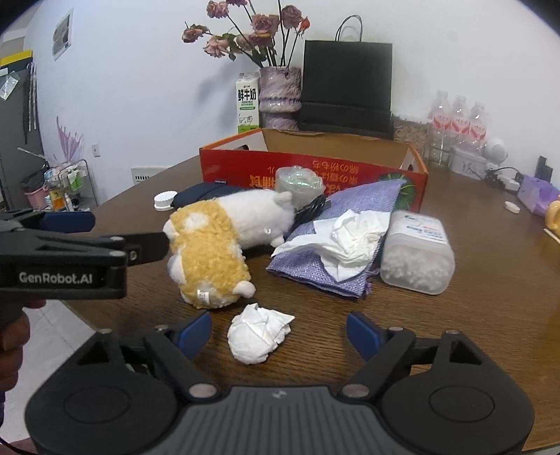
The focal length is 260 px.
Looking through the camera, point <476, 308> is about 0.192m away.
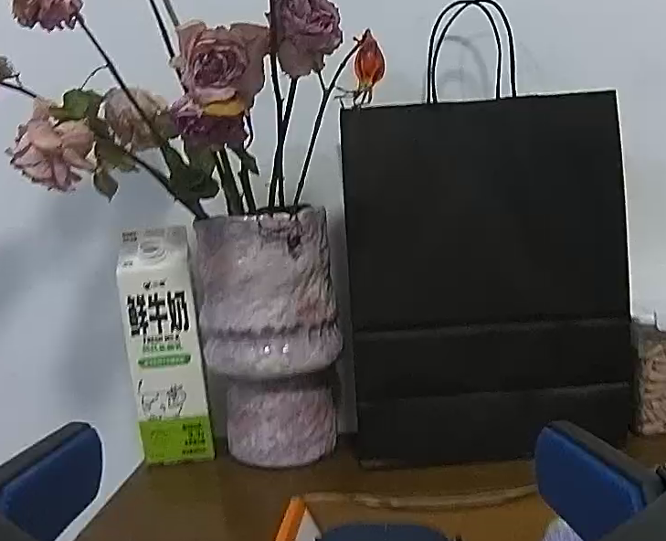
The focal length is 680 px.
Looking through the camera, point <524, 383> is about 0.609m away.
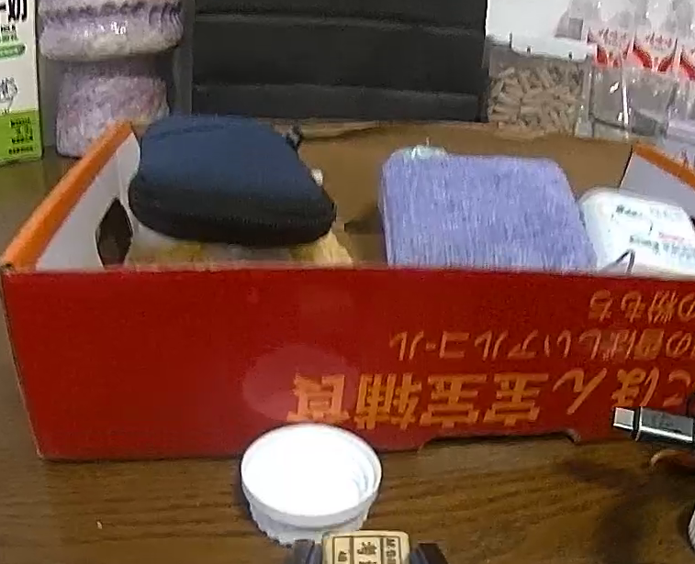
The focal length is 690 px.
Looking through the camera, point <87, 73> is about 0.575m away.
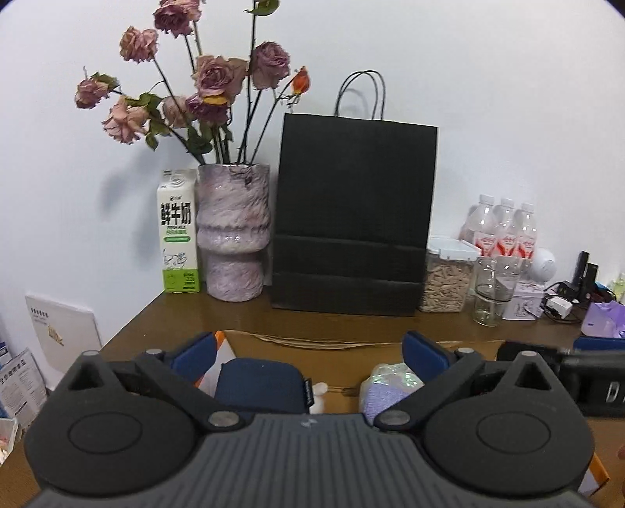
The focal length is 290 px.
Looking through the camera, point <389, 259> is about 0.482m away.
